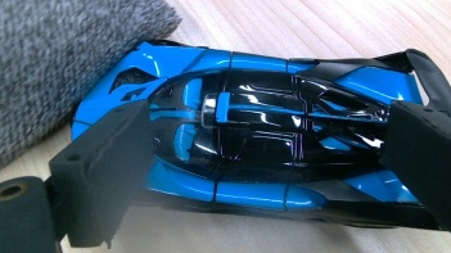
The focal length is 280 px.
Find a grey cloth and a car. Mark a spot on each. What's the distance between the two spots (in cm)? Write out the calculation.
Grey cloth: pixel (63, 13), depth ≈ 11.1 cm
Car: pixel (270, 122), depth ≈ 9.4 cm
Difference across the image ≈ 9.1 cm
Depth difference = 11.1 - 9.4 = 1.7 cm
Straight-line distance = sqrt(difference across the image^2 + depth difference^2) = sqrt(9.1^2 + 1.7^2) = 9.3 cm
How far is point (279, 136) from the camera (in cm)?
9.3
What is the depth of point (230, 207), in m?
0.094
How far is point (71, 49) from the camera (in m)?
0.111
